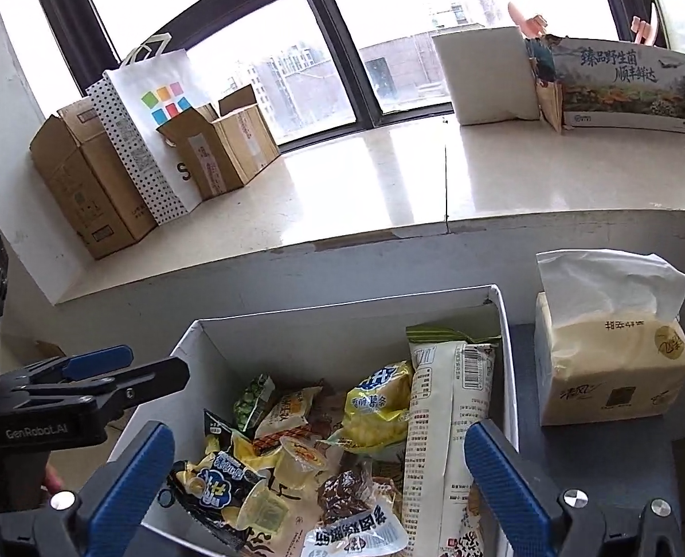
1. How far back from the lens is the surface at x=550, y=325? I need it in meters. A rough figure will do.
roughly 0.24 meters
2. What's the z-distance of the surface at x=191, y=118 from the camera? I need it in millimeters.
roughly 627 millimeters
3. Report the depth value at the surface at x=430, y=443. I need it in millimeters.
roughly 200 millimeters
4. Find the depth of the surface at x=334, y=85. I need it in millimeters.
roughly 788 millimeters
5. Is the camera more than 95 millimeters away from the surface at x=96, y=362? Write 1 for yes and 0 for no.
1
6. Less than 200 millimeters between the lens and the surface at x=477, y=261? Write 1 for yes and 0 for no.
0
